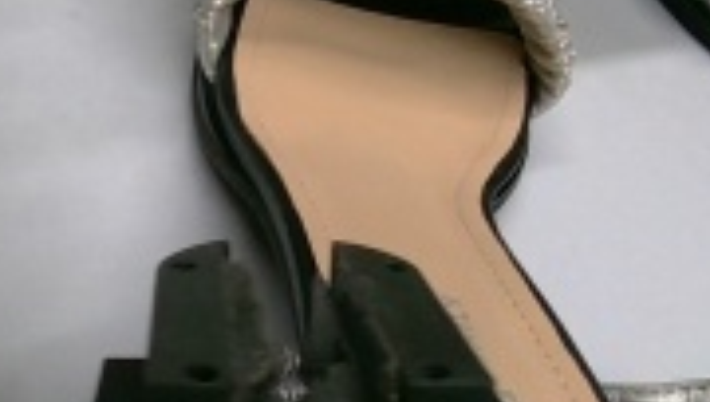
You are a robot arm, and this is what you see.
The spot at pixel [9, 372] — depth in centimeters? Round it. 14
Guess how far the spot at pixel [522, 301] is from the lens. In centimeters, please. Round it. 15
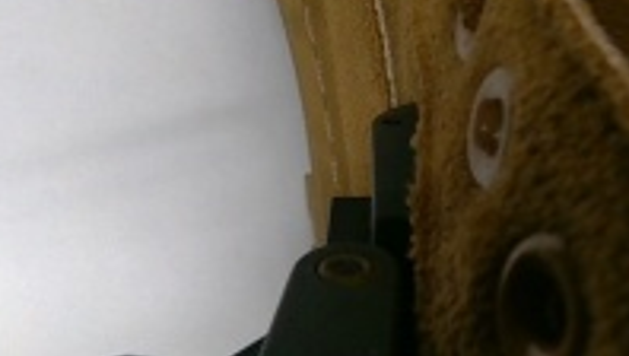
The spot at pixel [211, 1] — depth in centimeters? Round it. 19
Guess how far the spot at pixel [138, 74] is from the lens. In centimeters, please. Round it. 19
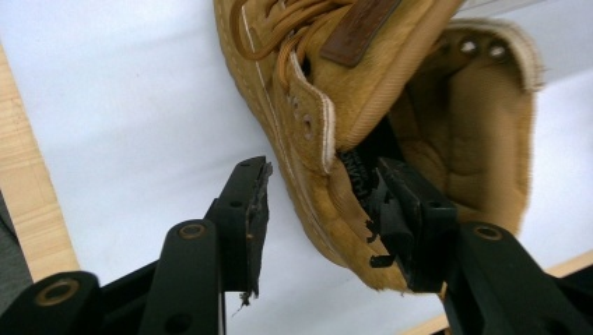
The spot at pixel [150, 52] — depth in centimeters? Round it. 24
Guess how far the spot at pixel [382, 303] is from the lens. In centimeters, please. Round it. 26
